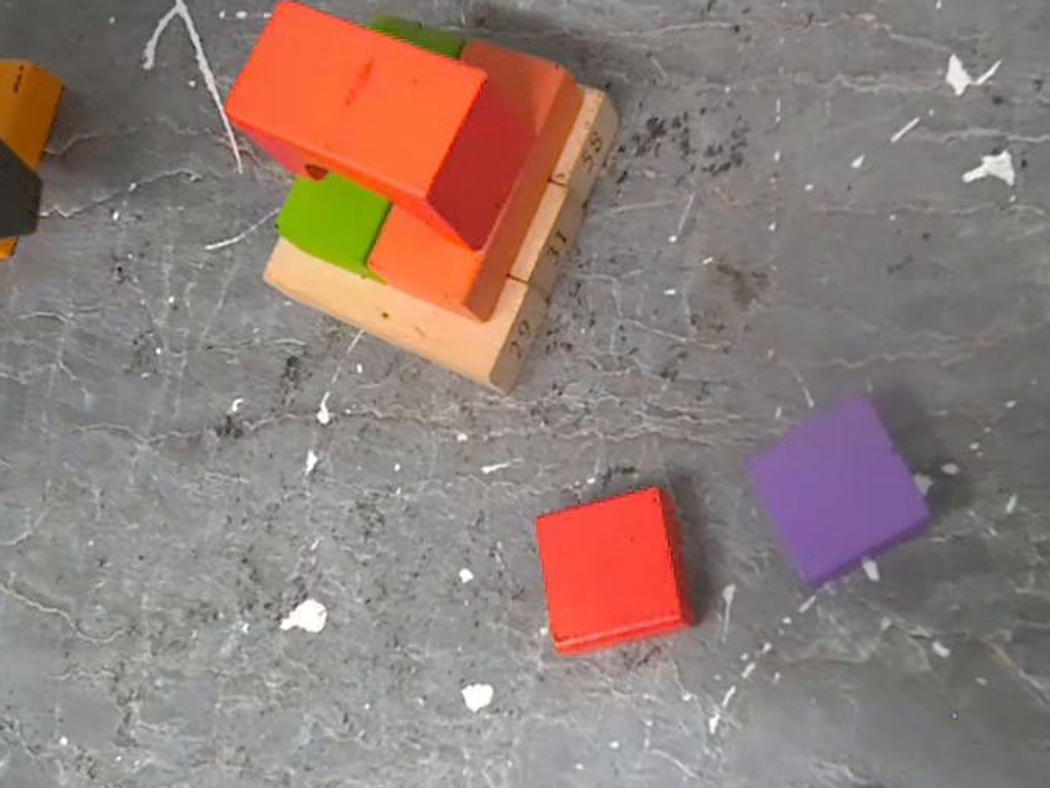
When shrinking the frame from the right edge only, which survives the crop longest, the purple cube located at 842,502 or the red cube located at 604,547? Return JSON.
Answer: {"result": "the red cube"}
Which side of the purple cube located at 842,502, left or right in the camera view, faces away from the red cube located at 604,547? Return JSON.
Answer: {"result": "right"}
